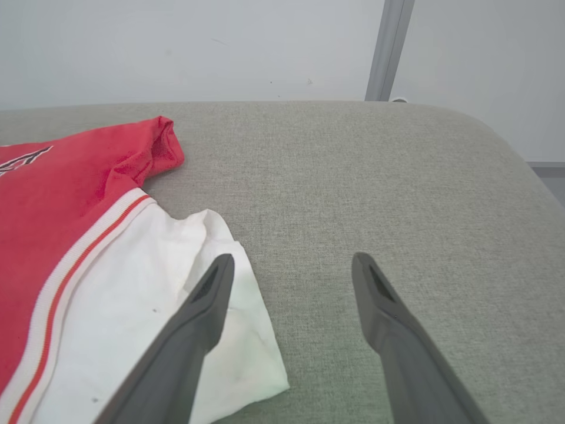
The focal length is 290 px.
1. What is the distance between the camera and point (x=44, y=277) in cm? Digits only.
16.7
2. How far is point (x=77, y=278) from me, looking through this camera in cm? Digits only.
16.6
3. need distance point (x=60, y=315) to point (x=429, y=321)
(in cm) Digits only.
21.1
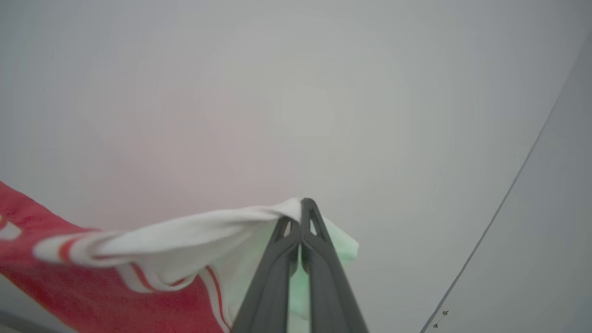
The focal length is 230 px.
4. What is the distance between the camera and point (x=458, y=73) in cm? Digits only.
34.3
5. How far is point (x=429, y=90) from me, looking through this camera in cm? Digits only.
34.6
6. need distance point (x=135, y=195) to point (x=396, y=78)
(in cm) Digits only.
42.6
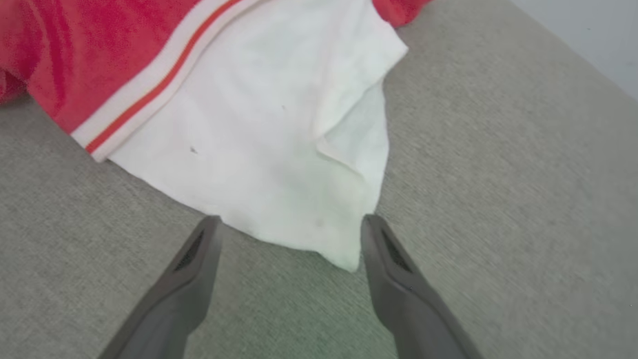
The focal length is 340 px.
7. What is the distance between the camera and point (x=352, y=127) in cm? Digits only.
15.6
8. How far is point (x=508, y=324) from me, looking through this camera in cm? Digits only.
17.9
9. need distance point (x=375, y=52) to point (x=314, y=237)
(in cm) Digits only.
8.7
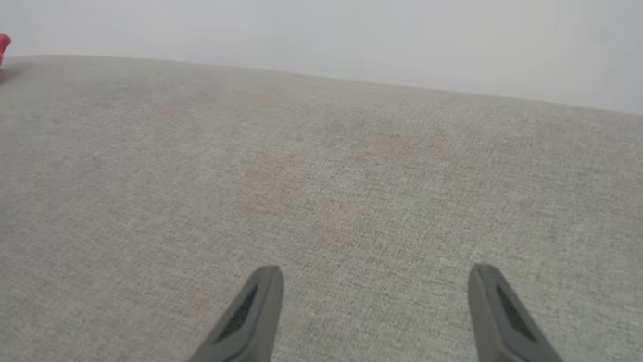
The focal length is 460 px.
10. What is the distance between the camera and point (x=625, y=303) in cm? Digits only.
14.0
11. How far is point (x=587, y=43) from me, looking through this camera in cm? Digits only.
39.7
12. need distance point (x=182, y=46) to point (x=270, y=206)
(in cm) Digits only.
47.6
